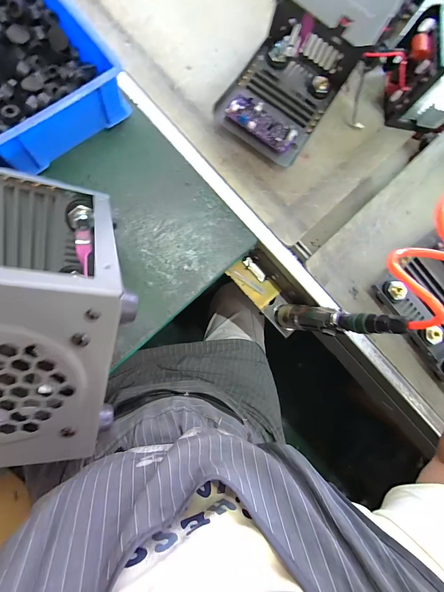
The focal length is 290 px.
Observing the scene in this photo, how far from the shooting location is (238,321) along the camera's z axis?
2.161 feet

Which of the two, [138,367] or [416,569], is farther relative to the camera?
[138,367]

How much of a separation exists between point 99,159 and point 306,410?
1194mm

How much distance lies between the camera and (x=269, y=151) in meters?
0.467

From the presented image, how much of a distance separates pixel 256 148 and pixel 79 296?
1.368ft

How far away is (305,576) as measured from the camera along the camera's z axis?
0.196 meters

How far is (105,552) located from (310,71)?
668mm

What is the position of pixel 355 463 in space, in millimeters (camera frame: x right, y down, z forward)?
(498, 627, 1103)

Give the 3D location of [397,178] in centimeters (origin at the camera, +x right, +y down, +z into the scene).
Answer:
(30.6, -20.5, 51.9)

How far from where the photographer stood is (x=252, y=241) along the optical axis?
0.450m

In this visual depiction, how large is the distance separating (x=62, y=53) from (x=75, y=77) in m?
0.066

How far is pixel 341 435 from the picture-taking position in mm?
1130

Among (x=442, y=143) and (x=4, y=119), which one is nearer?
(x=4, y=119)

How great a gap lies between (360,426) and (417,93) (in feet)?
3.246

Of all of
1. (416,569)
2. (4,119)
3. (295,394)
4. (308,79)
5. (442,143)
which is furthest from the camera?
(295,394)

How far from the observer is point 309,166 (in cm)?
49.6

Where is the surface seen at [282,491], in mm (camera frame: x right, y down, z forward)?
(53, 173, 260)

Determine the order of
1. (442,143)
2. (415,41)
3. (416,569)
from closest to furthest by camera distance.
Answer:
(416,569)
(415,41)
(442,143)

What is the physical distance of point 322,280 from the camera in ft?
1.532

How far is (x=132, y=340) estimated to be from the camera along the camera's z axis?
409mm

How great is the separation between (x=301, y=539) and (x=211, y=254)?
0.339m

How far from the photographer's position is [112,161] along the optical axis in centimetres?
44.1
